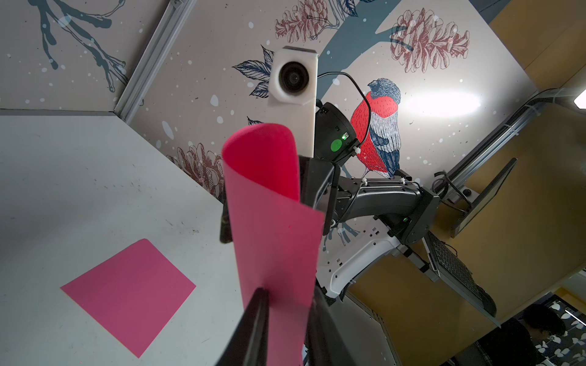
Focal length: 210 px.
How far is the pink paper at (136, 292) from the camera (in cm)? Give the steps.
Physical span ~ 14.5 cm
Edge pixels: (102, 262), (168, 321)
Apparent span = sqrt((168 - 102)**2 + (321 - 262)**2) = 89 px
Distance from the camera = focal length * physical span / apparent span = 210 * 14.5 / 89 = 34.2 cm
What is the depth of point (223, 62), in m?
0.682
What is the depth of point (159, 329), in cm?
33.3
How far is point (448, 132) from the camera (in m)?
0.696
